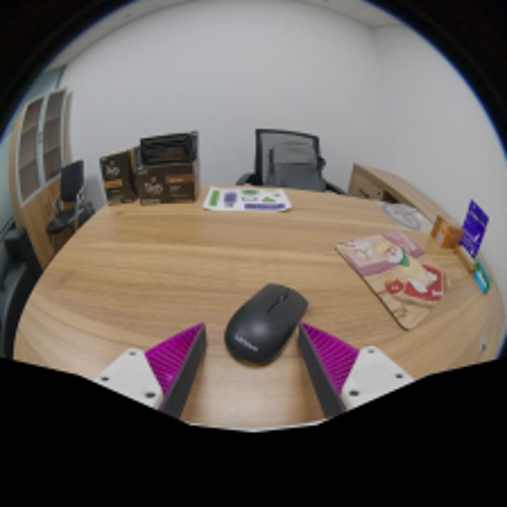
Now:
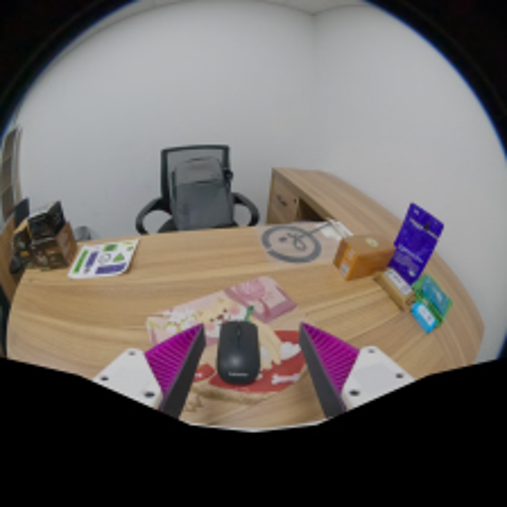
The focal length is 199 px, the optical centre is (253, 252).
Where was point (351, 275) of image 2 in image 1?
[444, 243]
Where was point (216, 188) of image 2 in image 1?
[311, 172]
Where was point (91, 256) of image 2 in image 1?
[228, 195]
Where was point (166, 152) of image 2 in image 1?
[260, 132]
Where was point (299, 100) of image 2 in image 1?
[371, 106]
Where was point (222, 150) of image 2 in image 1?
[313, 140]
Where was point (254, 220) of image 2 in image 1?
hidden
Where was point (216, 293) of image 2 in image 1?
[377, 235]
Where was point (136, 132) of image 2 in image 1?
[220, 111]
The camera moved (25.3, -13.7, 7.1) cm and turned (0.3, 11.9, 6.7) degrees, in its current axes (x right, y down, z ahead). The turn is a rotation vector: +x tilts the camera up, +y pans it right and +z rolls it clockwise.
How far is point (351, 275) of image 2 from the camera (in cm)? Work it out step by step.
Match in image 1: (444, 243)
Lens distortion: too large to triangulate
Estimated depth: about 40.4 cm
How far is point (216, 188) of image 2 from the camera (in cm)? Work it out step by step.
Match in image 1: (311, 172)
Lens distortion: too large to triangulate
Estimated depth: about 100.9 cm
